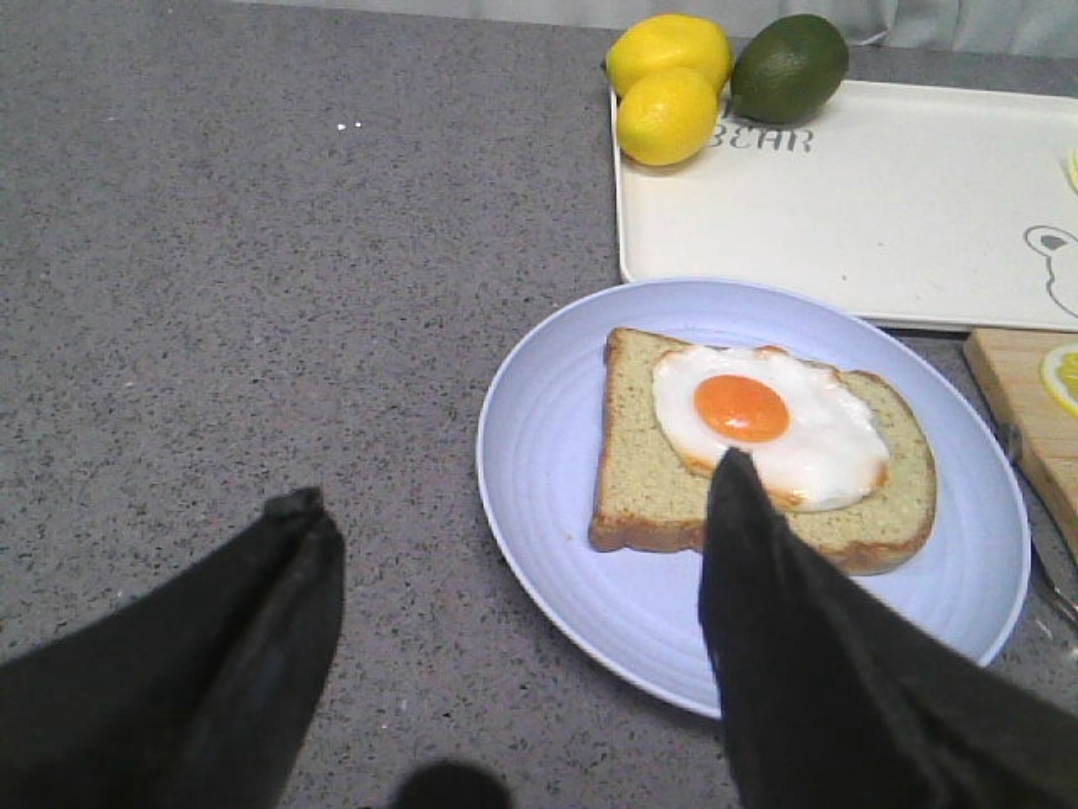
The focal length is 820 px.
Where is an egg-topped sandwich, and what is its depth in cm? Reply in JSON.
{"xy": [836, 445], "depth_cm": 34.7}
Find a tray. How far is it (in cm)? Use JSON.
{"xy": [918, 206], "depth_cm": 53.0}
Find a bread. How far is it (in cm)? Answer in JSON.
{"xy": [649, 498], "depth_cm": 33.7}
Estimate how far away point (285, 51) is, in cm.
63.1
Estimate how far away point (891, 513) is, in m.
0.339
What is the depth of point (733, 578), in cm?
10.9
